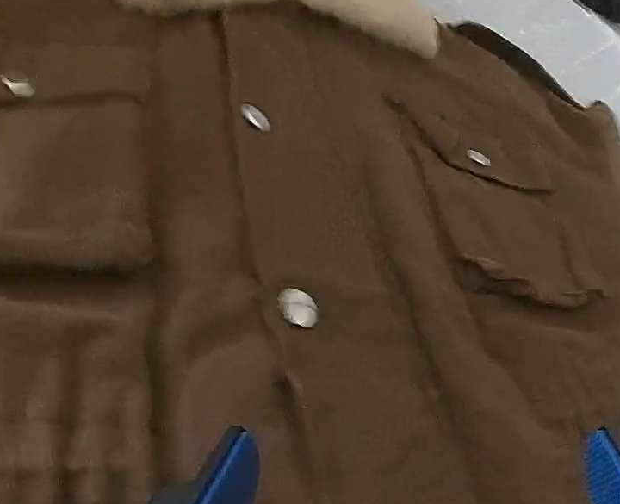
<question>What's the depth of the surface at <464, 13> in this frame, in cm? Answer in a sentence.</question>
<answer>The range from the camera to the surface at <464, 13> is 60 centimeters.</answer>
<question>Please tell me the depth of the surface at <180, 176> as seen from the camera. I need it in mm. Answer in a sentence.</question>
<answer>From the viewpoint of this photo, the surface at <180, 176> is 248 millimeters away.</answer>
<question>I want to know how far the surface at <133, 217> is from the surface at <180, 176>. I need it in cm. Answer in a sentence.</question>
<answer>A string stretched from the surface at <133, 217> to the surface at <180, 176> would measure 4 centimeters.</answer>
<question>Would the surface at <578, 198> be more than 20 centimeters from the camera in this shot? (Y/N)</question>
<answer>Y</answer>
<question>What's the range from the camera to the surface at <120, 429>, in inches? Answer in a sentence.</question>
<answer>The surface at <120, 429> sits 6 inches from the camera.</answer>
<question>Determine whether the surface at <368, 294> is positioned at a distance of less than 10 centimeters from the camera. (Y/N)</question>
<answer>N</answer>
